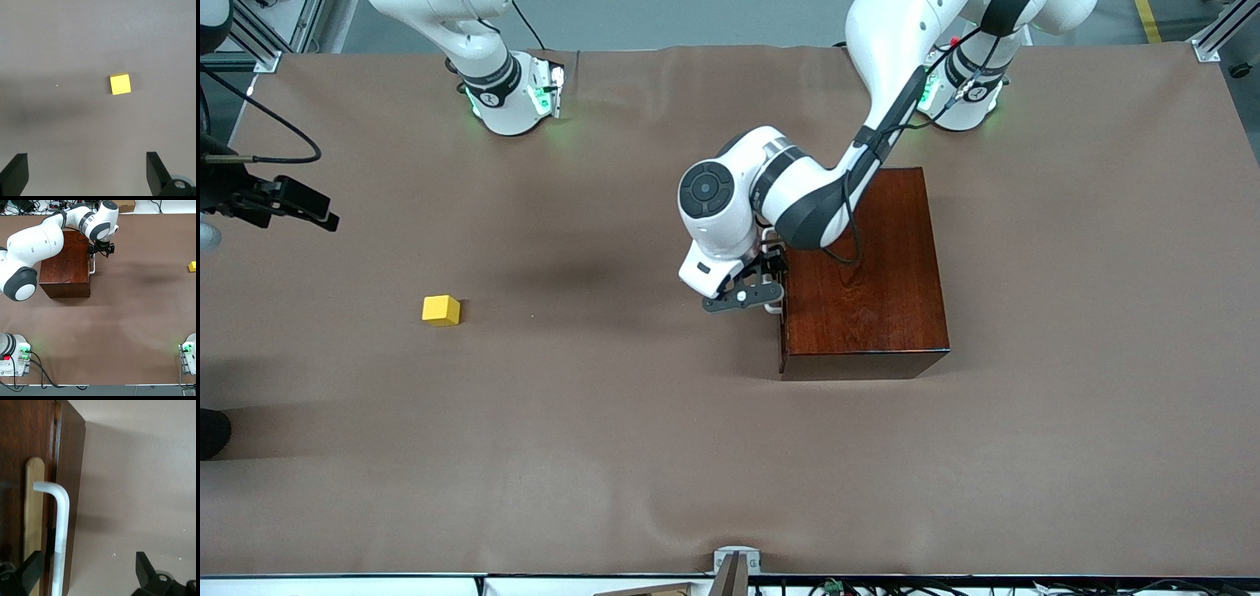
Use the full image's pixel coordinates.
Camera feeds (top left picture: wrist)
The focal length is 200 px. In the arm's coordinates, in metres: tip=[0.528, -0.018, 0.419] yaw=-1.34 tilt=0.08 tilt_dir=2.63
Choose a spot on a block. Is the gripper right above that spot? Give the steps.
Block: pixel (120, 84)
Going straight down, the gripper lands at: (103, 78)
Gap right in the image ≈ 0.048 m
Gap up in the image ≈ -0.011 m
Image right, in the arm's axes = (cos(yaw), sin(yaw)) = (cos(-1.34), sin(-1.34)) = (0.229, -0.973)
Image up, in the arm's axes = (-sin(yaw), cos(yaw)) = (0.973, 0.229)
Move = gap right · image right + gap up · image up = 0.048 · (0.229, -0.973) + (-0.011) · (0.973, 0.229) = (0.000, -0.049) m
Target = tip + move = (0.528, -0.018) + (0.000, -0.049) = (0.528, -0.067) m
Length of the move = √(0.000² + (-0.049)²) = 0.049 m
Lined up (within 0.02 m)? 0.049 ≥ 0.02, so no
